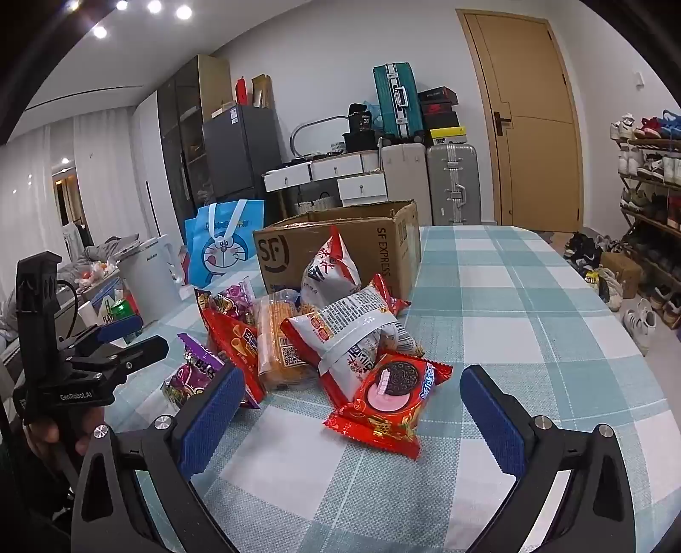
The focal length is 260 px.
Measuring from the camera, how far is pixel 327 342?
7.30 inches

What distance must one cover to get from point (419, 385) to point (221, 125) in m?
2.65

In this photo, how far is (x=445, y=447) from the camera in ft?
0.45

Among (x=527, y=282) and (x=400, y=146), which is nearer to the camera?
(x=527, y=282)

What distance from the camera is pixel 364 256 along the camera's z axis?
0.908ft

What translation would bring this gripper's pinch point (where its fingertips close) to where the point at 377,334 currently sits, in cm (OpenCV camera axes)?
(1.6, -0.8, 5.5)

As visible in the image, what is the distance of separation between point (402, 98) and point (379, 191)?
0.76m

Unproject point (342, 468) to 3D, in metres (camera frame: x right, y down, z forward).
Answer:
(-0.007, 0.107, 0.136)

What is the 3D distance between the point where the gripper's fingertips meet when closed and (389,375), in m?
0.05

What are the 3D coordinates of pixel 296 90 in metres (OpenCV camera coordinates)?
(-0.568, -2.062, 2.001)

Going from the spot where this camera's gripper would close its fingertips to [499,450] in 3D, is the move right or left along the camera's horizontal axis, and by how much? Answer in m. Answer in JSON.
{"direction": "right", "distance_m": 0.048}

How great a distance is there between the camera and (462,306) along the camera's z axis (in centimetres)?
28.0

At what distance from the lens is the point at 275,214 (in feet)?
7.54

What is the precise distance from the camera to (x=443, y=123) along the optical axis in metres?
1.56

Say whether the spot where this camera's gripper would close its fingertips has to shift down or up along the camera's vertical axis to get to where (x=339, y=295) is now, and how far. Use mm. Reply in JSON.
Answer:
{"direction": "up", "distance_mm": 36}

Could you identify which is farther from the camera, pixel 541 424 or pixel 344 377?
pixel 344 377

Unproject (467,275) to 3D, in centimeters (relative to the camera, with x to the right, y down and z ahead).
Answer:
(16.5, -2.8, 34.9)

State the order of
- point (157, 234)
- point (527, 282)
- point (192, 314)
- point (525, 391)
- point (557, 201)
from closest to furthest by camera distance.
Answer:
point (525, 391)
point (527, 282)
point (192, 314)
point (557, 201)
point (157, 234)

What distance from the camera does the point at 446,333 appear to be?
0.24 m

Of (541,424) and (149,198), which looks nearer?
(541,424)

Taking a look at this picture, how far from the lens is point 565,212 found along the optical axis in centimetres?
185.8

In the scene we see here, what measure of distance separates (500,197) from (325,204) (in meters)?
1.60

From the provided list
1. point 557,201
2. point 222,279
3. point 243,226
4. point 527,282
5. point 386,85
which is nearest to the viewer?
point 527,282

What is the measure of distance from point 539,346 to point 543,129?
265.1 centimetres

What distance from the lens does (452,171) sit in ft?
5.17

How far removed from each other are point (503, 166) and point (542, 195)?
19.09 inches

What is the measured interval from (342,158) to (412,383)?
1946 mm
